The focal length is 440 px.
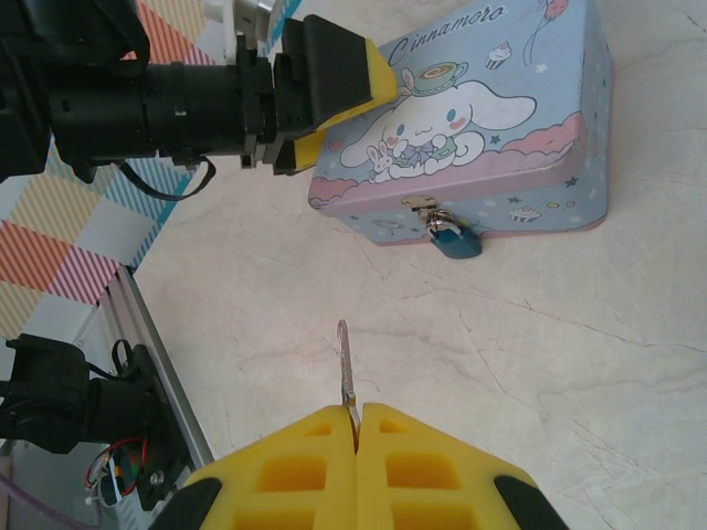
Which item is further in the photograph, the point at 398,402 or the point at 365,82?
the point at 398,402

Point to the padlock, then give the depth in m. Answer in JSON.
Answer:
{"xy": [455, 241], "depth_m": 0.274}

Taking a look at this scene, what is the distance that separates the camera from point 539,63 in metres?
0.217

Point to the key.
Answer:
(346,370)

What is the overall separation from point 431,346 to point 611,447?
11.3cm

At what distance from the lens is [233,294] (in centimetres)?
45.9

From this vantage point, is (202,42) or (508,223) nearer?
(508,223)

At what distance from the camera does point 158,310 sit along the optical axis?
55.9 centimetres

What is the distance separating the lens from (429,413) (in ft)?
0.886

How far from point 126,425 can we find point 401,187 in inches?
14.65

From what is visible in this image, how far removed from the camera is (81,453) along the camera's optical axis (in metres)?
0.548

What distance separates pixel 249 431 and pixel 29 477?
1.607ft

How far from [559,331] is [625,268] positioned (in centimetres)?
4.7

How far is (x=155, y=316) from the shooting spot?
0.560 metres

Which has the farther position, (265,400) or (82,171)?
(265,400)

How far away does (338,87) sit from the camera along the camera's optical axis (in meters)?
0.242

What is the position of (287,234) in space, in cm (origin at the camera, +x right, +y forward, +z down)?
(-6.1, 43.5, -3.2)

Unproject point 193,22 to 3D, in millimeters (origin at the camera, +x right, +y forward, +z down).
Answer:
(-223, 620, -352)

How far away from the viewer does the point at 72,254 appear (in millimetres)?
659
